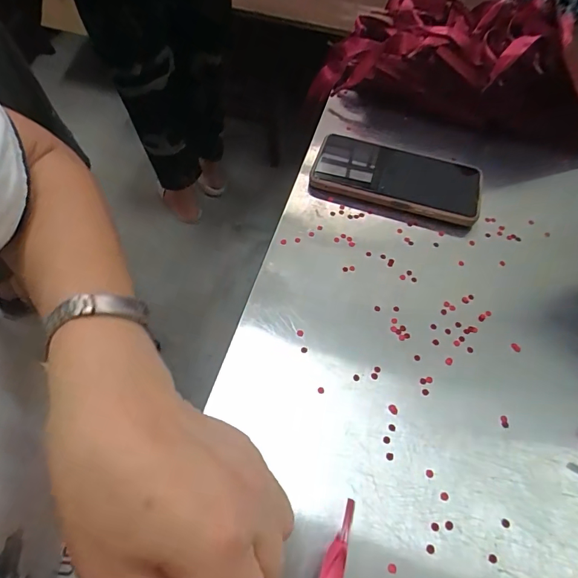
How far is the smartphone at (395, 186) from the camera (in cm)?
42.4
